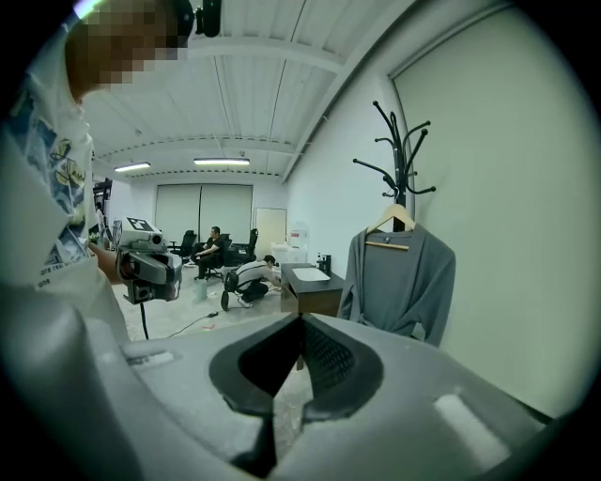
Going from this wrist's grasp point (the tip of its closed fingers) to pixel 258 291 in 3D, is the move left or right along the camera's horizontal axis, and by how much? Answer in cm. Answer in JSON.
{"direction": "left", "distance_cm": 59.1}

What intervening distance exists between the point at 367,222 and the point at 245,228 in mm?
3903

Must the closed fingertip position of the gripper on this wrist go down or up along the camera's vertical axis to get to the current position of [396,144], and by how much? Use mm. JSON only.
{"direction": "up", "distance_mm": 459}

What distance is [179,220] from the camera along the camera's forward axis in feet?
12.040

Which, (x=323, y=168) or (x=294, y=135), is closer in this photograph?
(x=323, y=168)

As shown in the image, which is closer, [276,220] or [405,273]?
[405,273]

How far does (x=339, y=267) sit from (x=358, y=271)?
74.6cm

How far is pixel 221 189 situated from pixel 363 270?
4766 mm

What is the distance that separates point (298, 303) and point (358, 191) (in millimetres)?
1000

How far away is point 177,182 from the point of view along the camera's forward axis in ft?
11.522

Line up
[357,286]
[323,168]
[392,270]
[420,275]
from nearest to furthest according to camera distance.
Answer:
[420,275] < [392,270] < [357,286] < [323,168]

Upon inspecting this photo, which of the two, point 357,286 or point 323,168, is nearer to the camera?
point 357,286

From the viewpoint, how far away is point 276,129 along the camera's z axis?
209.8 centimetres

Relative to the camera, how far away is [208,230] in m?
3.975

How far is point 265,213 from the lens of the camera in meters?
3.901

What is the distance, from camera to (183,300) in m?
1.723

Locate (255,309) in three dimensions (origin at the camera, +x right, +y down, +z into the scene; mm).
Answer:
(-644, 980, 1827)

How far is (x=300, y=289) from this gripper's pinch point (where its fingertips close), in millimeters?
926

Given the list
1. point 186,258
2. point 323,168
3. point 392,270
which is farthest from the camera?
point 186,258

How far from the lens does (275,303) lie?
202.7 centimetres

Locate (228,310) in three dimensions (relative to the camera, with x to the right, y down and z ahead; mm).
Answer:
(-1012, 979, 1722)

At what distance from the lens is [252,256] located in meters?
3.405

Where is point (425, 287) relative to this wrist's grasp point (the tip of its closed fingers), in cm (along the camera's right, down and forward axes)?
(36.6, 8.6, 21.5)

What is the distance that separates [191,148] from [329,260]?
3.287m

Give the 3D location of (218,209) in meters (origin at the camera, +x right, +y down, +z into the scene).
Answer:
(-2.608, -0.966, 4.015)

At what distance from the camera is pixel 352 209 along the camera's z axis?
1.164 m

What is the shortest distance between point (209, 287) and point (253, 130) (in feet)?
9.843
